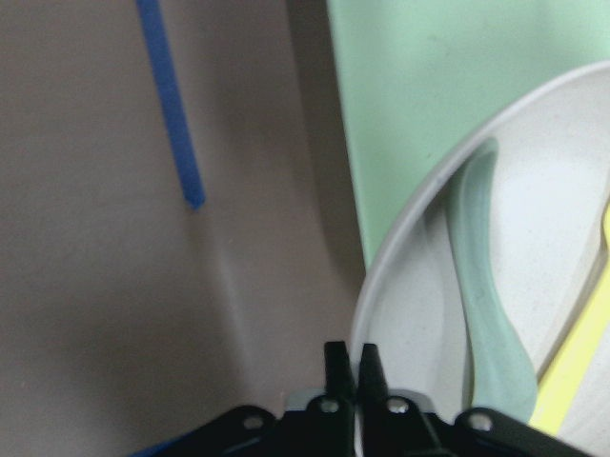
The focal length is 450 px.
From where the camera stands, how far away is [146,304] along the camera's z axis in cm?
23.6

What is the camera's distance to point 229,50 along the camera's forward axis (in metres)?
0.223

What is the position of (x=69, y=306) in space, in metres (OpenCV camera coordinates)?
(-0.123, 0.040, 0.225)

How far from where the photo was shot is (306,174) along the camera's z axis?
245mm

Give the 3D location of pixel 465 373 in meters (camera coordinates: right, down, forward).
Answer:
(0.065, 0.062, 0.190)

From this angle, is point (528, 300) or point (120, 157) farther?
point (120, 157)

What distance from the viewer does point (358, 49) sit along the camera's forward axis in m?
0.240

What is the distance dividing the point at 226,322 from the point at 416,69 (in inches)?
7.01

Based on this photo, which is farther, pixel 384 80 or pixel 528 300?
pixel 384 80

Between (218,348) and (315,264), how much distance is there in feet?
0.239

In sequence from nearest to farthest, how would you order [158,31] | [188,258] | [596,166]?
[596,166], [158,31], [188,258]

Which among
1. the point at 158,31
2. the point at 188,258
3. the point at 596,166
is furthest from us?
the point at 188,258

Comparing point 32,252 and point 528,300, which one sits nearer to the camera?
point 528,300

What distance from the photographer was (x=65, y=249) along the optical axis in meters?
0.219

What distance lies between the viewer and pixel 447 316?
0.181m

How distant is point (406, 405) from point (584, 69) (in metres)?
0.138

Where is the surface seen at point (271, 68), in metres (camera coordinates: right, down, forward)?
(-0.022, -0.083, 0.230)

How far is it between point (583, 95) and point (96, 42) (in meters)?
0.209

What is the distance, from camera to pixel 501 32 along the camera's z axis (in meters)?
0.258

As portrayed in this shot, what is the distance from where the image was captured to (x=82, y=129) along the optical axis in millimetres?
211

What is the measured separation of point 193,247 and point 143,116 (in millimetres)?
70

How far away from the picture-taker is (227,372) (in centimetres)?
25.6

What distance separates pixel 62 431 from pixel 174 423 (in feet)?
0.190
